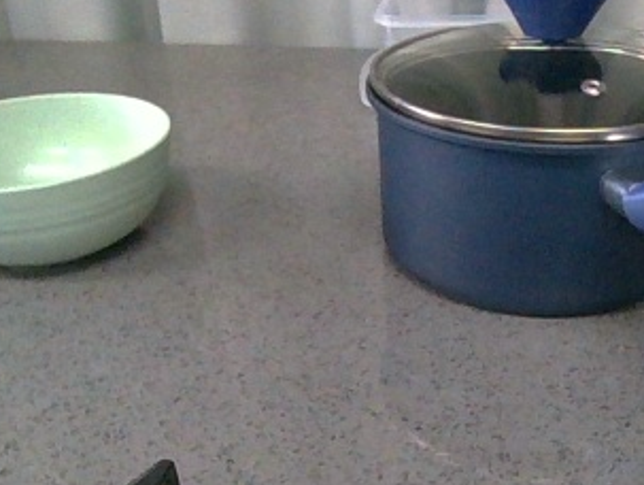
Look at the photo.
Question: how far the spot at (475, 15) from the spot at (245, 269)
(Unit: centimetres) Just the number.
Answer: 44.7

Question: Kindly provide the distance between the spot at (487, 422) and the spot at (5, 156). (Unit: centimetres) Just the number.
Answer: 32.2

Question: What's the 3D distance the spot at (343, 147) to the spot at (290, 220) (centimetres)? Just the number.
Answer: 11.5

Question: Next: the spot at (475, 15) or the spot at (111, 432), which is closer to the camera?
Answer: spot at (111, 432)

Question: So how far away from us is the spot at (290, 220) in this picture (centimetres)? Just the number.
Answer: 48.2

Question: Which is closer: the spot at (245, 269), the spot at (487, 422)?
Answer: spot at (487, 422)

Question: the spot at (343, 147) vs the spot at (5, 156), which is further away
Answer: spot at (343, 147)

